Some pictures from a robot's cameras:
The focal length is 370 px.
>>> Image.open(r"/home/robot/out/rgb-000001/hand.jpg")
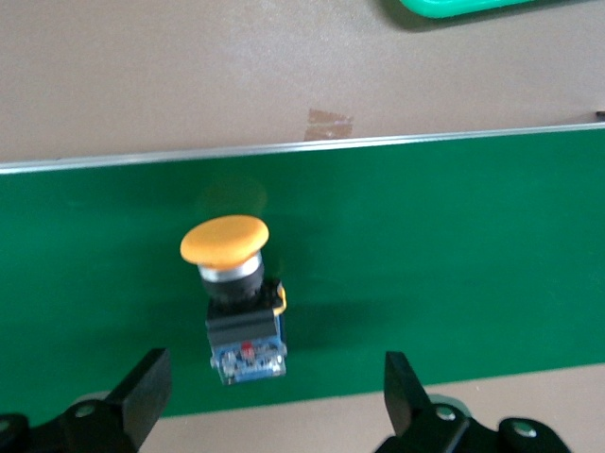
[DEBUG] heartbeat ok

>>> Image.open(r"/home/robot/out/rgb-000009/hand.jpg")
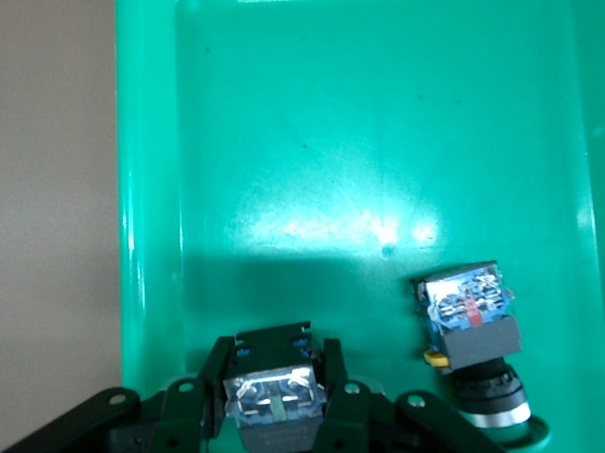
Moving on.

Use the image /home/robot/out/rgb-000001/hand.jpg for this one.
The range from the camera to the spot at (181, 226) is 0.177 metres.
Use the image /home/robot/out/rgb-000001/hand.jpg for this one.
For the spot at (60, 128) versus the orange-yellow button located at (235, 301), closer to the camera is the orange-yellow button located at (235, 301).
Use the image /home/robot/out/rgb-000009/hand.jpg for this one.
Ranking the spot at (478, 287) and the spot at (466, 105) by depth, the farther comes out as the spot at (466, 105).
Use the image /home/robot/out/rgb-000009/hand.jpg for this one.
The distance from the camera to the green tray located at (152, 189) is 0.177 metres.
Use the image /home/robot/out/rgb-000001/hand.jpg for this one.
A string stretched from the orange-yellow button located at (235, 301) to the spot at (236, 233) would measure 0.031 metres.
